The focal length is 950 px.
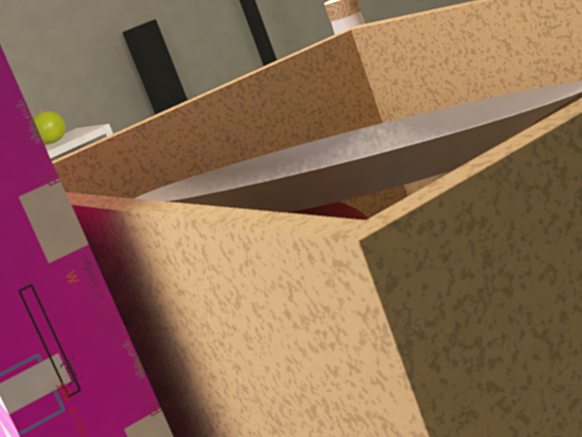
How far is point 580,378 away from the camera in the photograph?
27.9 cm

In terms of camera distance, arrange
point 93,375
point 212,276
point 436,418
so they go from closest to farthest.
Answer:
point 436,418, point 212,276, point 93,375

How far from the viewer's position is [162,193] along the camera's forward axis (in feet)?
1.754

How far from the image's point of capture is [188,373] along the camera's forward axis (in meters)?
0.398

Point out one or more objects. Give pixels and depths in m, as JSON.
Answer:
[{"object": "plate", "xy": [374, 166], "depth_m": 0.401}]

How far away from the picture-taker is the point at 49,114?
2079mm

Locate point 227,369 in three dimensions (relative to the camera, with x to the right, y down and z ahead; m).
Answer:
(-0.024, 0.056, 0.356)

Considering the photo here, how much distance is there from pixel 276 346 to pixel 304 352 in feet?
0.060

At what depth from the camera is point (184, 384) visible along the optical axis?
1.342 ft

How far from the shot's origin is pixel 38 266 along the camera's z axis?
1.216 ft

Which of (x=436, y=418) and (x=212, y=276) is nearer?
(x=436, y=418)

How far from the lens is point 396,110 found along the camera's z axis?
697 millimetres

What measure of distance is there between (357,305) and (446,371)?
0.029 meters

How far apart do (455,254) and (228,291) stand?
0.312 feet

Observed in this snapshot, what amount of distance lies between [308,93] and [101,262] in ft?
0.958

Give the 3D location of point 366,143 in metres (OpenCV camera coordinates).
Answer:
(0.047, -0.047, 0.600)

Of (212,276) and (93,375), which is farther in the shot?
(93,375)

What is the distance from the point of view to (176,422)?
447mm
